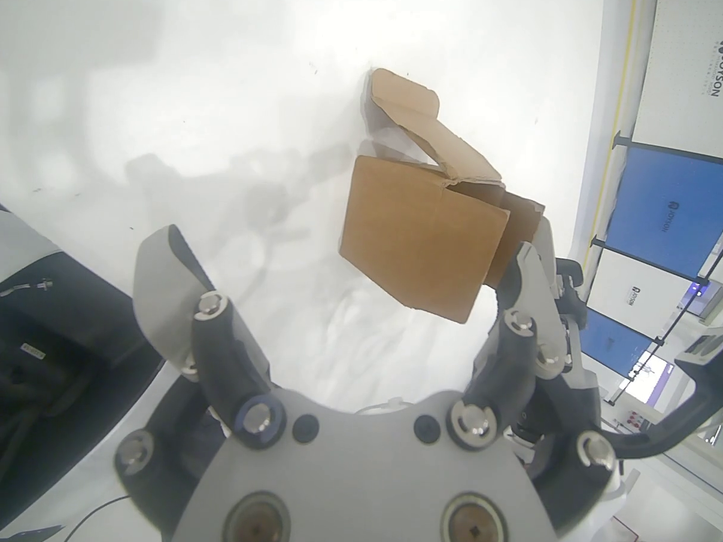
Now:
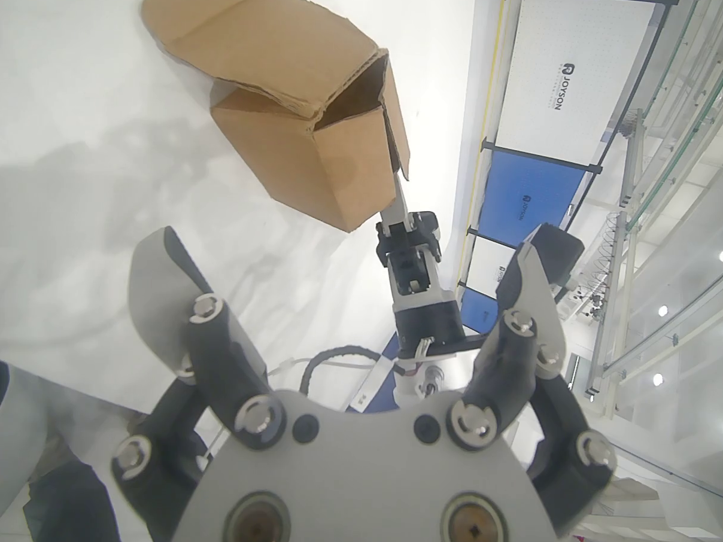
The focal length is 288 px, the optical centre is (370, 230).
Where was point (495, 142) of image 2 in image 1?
[632, 137]
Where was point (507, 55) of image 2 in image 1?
[646, 34]
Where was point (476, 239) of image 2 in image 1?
[603, 252]
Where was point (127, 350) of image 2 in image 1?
[272, 331]
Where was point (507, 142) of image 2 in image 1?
[648, 137]
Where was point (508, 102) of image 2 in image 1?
[649, 89]
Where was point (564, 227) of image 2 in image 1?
out of view
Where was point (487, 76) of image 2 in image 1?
[621, 60]
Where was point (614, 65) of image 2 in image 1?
out of view
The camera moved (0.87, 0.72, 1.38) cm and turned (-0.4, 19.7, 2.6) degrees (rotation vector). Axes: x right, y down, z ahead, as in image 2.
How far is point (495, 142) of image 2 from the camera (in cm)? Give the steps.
Same point in image 1: (632, 137)
Lens distortion: too large to triangulate
Depth by eye ≈ 323.1 cm
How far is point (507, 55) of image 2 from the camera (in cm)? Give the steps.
Same point in image 1: (646, 34)
Lens distortion: too large to triangulate
Depth by eye ≈ 260.8 cm
